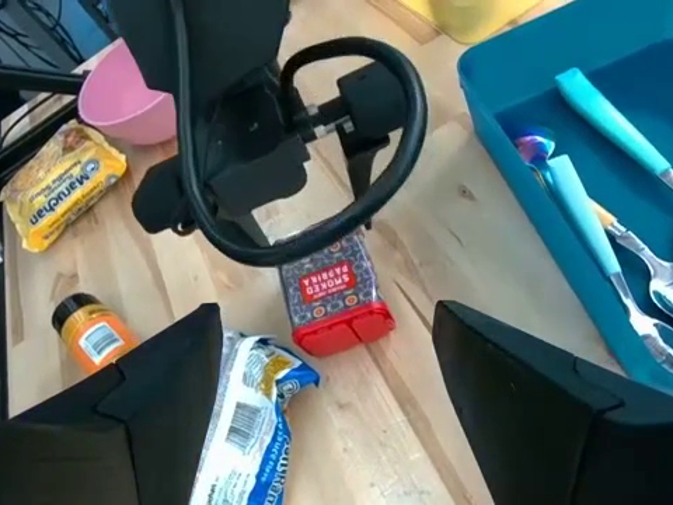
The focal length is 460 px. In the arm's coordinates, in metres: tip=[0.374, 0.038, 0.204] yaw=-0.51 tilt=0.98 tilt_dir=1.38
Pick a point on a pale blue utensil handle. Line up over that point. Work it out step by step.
Pale blue utensil handle: pixel (585, 98)
Going straight down, the gripper lands at: (465, 447)
Error right in the image: about 0.130 m
Error up in the image: about 0.227 m
Image right, in the arm's axes = (cos(yaw), sin(yaw)) = (cos(-0.51), sin(-0.51)) = (0.873, -0.488)
Image up, in the arm's axes = (-sin(yaw), cos(yaw)) = (0.488, 0.873)
Move = error right * image right + error up * image up = 0.130 * (0.873, -0.488) + 0.227 * (0.488, 0.873) = (0.224, 0.135) m
Goal = tip + move = (0.374, 0.038) + (0.224, 0.135) = (0.598, 0.173) m
Length of the move = sqrt(0.224^2 + 0.135^2) = 0.262 m
Lined up before the move (within 0.02 m)? 0.262 >= 0.02, so no
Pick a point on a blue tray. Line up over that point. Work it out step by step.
Blue tray: pixel (656, 51)
Going straight down, the gripper lands at: (465, 447)
Error right in the image: about 0.190 m
Error up in the image: about 0.267 m
Image right, in the arm's axes = (cos(yaw), sin(yaw)) = (cos(-0.51), sin(-0.51)) = (0.873, -0.488)
Image up, in the arm's axes = (-sin(yaw), cos(yaw)) = (0.488, 0.873)
Move = error right * image right + error up * image up = 0.190 * (0.873, -0.488) + 0.267 * (0.488, 0.873) = (0.296, 0.140) m
Goal = tip + move = (0.374, 0.038) + (0.296, 0.140) = (0.670, 0.178) m
Length of the move = sqrt(0.296^2 + 0.140^2) = 0.327 m
Lined up before the move (within 0.02 m)? 0.327 >= 0.02, so no
